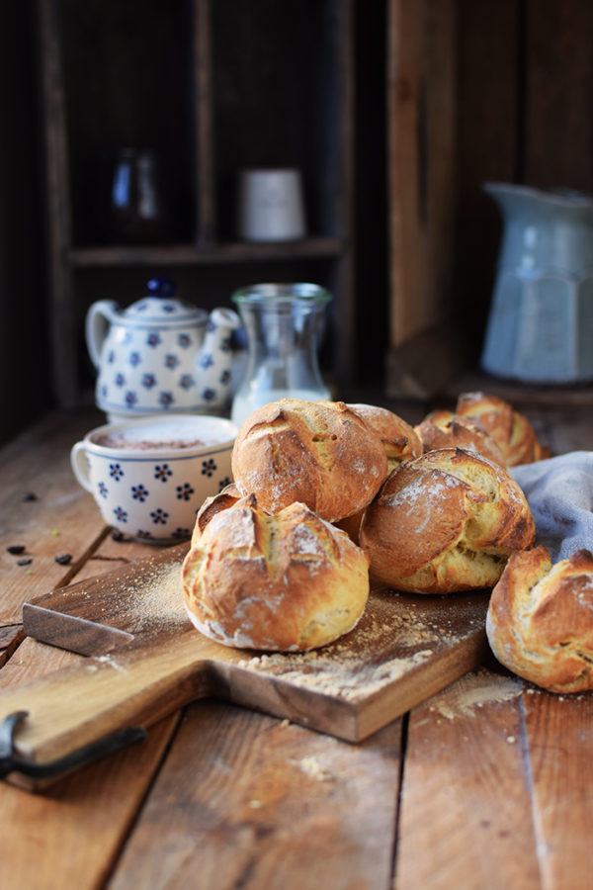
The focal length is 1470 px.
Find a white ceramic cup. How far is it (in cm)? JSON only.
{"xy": [155, 472], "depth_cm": 101.4}
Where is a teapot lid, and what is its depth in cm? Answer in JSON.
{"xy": [163, 306], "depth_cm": 121.5}
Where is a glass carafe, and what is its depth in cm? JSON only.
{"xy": [280, 344], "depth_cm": 113.8}
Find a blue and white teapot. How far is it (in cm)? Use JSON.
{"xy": [159, 355], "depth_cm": 119.9}
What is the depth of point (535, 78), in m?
1.59
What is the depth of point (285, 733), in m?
0.80
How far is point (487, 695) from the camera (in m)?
0.83
